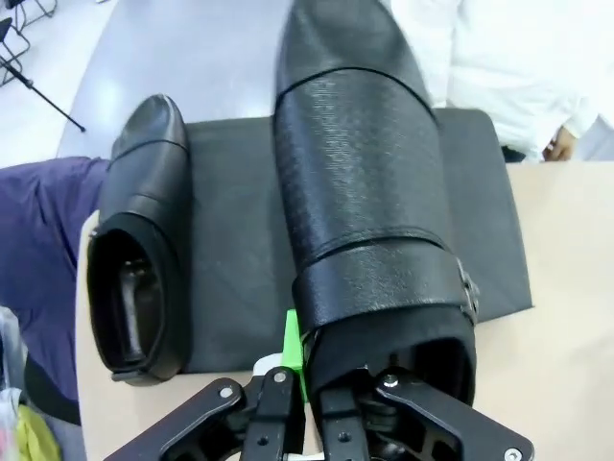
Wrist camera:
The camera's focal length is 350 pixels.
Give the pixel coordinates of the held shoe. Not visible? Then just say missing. (365, 191)
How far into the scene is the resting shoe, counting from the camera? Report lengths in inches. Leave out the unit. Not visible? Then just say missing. 8.5
